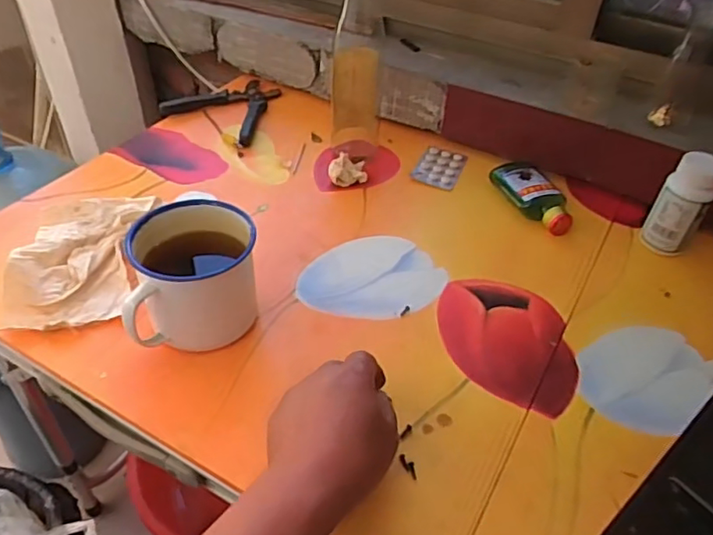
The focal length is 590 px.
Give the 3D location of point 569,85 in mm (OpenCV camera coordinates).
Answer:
(259, -222, 726)

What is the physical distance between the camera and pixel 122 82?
1.067 meters

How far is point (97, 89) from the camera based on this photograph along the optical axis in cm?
104.6

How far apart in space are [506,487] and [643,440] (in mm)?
114

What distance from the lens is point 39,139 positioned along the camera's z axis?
134.0 centimetres

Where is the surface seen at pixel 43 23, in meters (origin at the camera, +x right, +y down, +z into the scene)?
(-0.508, -0.397, 0.965)

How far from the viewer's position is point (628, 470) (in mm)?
447

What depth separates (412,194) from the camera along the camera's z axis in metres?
0.735

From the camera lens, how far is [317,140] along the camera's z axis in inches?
31.93

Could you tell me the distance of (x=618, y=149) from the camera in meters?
0.707

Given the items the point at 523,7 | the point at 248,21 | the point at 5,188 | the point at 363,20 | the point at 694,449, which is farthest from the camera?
the point at 5,188

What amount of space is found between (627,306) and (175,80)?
34.87 inches

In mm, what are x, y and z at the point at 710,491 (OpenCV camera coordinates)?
(173, 109, 290)

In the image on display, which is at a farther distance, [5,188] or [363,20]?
[5,188]

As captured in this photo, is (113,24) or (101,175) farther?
(113,24)

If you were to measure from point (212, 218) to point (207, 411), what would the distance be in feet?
0.548

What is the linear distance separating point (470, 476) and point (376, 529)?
0.085m

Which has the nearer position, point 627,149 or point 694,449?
point 694,449

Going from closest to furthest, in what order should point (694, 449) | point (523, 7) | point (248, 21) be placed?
point (694, 449)
point (523, 7)
point (248, 21)

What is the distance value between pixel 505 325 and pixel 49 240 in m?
0.458

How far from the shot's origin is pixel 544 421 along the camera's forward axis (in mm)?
488

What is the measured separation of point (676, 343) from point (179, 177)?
1.882 feet

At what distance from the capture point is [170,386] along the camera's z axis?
1.682 ft
